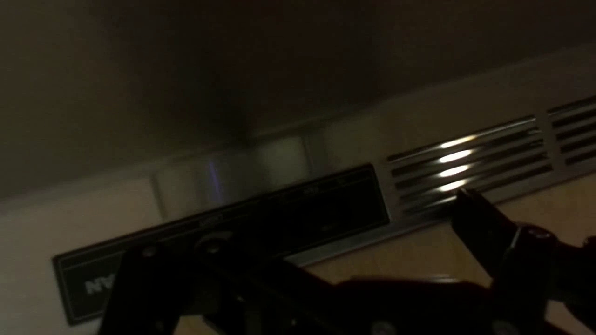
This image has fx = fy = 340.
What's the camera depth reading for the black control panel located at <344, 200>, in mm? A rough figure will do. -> 159
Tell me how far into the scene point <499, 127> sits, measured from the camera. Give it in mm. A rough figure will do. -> 170
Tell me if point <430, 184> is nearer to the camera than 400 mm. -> Yes
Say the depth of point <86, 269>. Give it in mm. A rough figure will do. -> 144
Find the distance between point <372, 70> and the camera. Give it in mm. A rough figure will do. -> 152
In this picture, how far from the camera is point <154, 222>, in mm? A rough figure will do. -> 149
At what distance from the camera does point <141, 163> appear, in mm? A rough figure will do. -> 149
